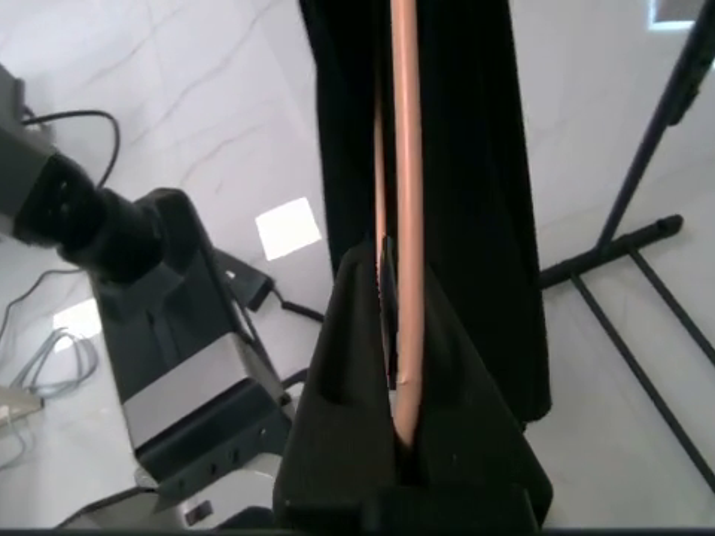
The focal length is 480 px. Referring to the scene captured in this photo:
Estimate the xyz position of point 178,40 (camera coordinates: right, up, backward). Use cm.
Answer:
(-66.3, 83.9, -174.7)

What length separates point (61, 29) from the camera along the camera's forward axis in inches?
79.07

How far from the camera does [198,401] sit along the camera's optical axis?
441 millimetres

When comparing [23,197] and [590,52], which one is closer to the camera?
[23,197]

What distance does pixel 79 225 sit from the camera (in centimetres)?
42.7

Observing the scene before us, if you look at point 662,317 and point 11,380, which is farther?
point 11,380

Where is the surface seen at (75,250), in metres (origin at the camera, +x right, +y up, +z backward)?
(-0.267, 0.016, -0.443)

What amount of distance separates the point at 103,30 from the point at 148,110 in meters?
0.586

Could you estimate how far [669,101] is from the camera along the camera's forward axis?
2.269 ft

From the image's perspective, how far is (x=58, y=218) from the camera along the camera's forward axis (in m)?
0.404

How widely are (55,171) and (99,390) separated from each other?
1048mm

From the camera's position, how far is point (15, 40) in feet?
6.810

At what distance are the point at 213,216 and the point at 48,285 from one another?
57.9 centimetres

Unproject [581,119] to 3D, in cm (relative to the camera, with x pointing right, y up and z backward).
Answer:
(59.0, 39.1, -128.9)

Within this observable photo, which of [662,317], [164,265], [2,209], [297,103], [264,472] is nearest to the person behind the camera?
[2,209]

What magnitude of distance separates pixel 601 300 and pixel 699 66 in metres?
0.568

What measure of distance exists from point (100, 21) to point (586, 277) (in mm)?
2075

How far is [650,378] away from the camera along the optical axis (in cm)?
100.1

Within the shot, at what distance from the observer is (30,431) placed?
1.259 metres

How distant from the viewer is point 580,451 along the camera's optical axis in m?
0.972

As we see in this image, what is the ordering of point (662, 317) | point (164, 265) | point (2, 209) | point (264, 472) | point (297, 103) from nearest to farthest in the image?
1. point (2, 209)
2. point (264, 472)
3. point (164, 265)
4. point (662, 317)
5. point (297, 103)

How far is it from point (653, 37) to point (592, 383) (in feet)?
3.220

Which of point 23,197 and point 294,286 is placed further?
point 294,286
